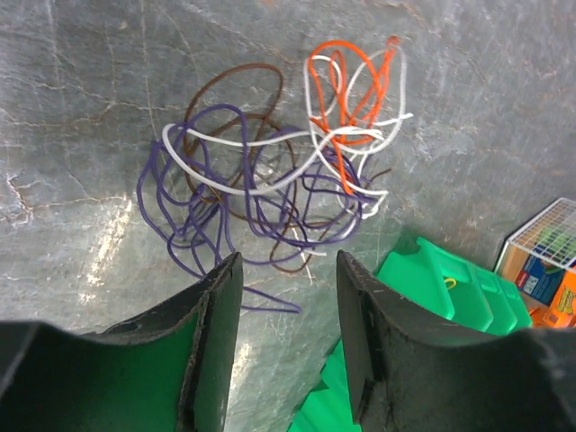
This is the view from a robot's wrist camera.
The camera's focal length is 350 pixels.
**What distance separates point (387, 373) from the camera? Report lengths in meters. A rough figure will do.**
approx. 0.07 m

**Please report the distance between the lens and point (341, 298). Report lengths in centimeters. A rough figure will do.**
approx. 13 cm

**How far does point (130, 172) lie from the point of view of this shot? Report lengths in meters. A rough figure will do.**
approx. 0.16 m

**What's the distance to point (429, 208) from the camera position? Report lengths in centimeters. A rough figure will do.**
approx. 35 cm

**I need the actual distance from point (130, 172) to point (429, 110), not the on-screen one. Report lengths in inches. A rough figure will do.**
approx. 9 in

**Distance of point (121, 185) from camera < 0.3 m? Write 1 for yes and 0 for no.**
1

